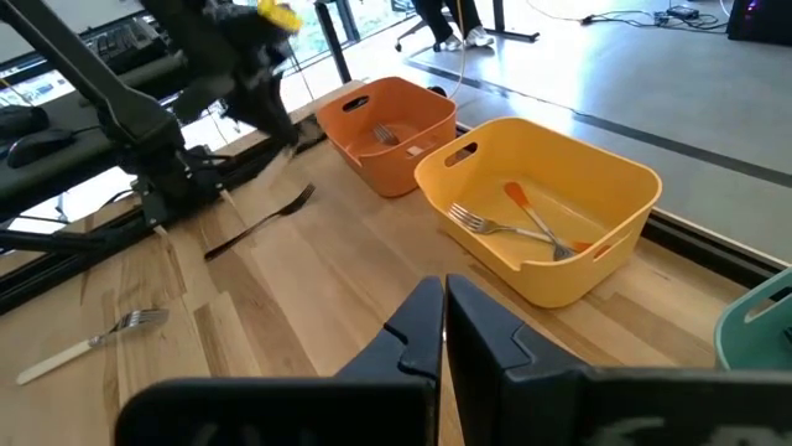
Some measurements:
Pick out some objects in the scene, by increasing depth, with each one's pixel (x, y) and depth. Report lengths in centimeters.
1. green plastic basket: [743, 341], 25.4 cm
2. spoon with orange handle: [563, 250], 39.0 cm
3. yellow plastic basket: [585, 192], 39.8 cm
4. silver fork: [475, 223], 44.3 cm
5. silver fork: [134, 320], 46.6 cm
6. black fork: [295, 206], 57.2 cm
7. orange plastic basket: [423, 120], 59.6 cm
8. silver fork: [385, 136], 63.2 cm
9. black computer mouse: [27, 150], 78.9 cm
10. black computer mouse: [16, 122], 90.8 cm

